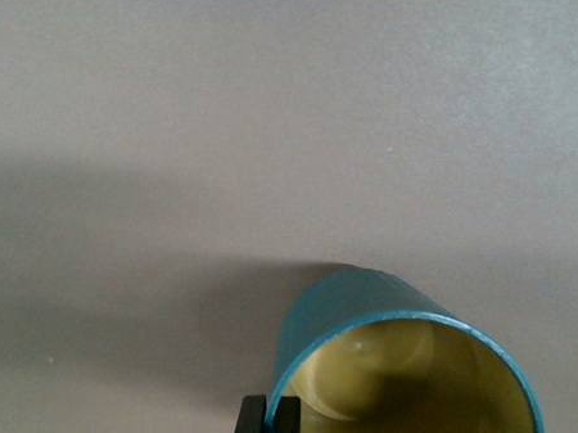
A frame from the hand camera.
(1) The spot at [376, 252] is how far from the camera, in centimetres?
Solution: Around 24 cm.
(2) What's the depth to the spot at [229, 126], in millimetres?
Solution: Around 233 mm.
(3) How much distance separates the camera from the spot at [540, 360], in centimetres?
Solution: Around 25 cm.
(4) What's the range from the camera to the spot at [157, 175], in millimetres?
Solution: Around 236 mm.
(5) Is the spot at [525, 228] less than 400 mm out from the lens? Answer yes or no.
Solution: Yes.
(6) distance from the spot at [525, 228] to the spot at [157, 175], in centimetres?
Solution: Around 18 cm.
